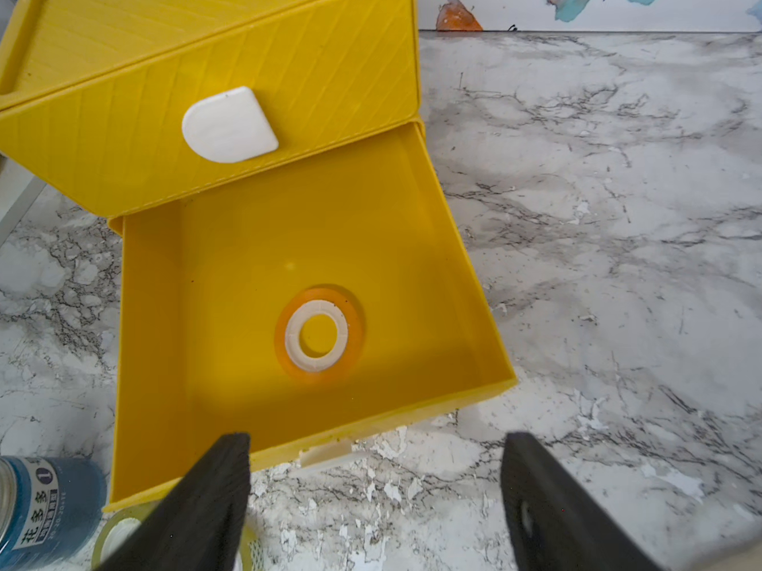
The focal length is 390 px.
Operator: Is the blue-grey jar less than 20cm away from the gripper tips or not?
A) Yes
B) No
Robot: B
